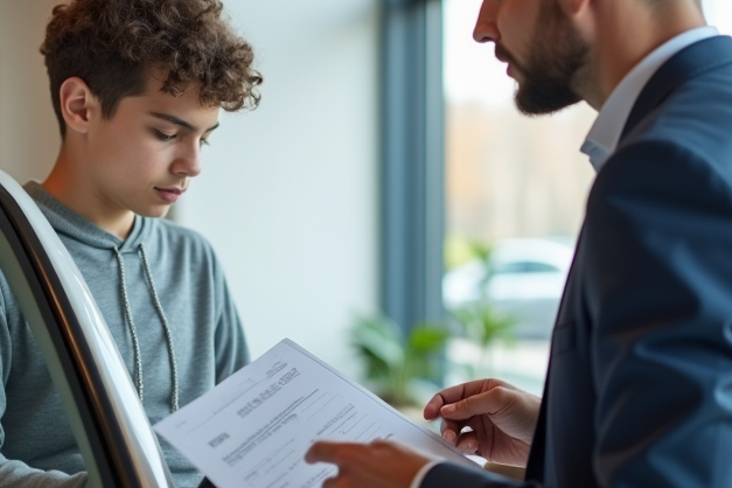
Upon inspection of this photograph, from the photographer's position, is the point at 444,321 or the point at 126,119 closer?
the point at 126,119

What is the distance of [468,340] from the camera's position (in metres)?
5.53

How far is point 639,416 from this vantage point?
962mm

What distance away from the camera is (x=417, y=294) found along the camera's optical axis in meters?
6.22

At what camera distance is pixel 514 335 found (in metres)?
5.36

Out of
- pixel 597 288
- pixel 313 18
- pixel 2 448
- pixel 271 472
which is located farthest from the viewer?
pixel 313 18

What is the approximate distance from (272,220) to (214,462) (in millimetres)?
4943

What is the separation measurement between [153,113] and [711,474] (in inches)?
39.8

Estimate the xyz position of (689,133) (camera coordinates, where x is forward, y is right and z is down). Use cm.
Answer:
(103, 24, -8)

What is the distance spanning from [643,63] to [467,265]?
461cm

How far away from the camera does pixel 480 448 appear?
4.88ft

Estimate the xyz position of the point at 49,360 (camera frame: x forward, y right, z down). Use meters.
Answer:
(1.32, -0.31, 0.12)

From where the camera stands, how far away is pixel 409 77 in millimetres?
6218

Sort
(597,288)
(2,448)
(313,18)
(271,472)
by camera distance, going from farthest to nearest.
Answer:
(313,18), (2,448), (271,472), (597,288)

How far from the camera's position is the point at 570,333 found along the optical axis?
1.11 meters

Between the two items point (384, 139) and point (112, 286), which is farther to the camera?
point (384, 139)

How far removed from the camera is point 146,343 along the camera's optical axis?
5.61 ft

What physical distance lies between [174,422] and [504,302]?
4318 mm

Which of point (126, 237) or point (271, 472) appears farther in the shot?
point (126, 237)

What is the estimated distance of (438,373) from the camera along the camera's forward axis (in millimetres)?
5883

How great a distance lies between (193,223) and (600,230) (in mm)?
5079

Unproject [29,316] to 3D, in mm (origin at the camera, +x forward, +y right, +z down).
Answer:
(1362, -345, 75)

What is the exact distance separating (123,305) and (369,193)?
15.2 ft
